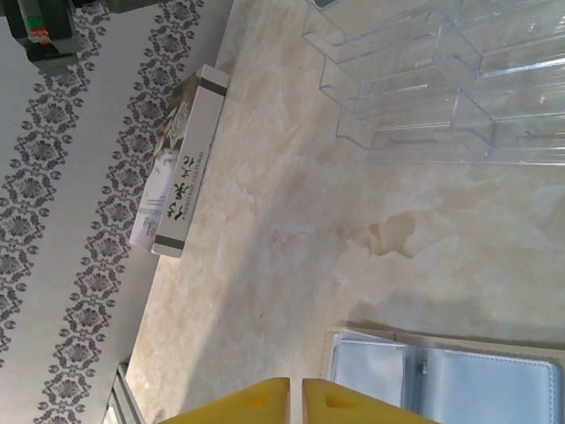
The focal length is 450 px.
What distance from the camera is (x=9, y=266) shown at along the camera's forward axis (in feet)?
2.21

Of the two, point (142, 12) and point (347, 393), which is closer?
point (347, 393)

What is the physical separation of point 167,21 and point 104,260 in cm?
41.4

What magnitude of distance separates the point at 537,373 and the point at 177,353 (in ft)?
1.44

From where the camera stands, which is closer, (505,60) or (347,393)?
(347,393)

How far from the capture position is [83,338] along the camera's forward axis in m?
0.73

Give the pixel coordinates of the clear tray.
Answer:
(466, 55)

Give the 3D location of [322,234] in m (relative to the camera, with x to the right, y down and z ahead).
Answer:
(0.030, 0.017, 0.336)

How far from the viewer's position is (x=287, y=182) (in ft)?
1.34

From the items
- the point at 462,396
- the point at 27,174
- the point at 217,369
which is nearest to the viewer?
the point at 462,396

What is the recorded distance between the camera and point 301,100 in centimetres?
43.0

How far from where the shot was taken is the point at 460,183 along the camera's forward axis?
0.23m

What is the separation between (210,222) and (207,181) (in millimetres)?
81

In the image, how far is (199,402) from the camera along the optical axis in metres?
0.44

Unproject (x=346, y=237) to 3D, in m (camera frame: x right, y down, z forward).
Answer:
(0.044, 0.017, 0.308)

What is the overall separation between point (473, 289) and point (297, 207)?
0.628ft

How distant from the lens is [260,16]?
609 millimetres

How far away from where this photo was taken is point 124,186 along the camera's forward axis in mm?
752
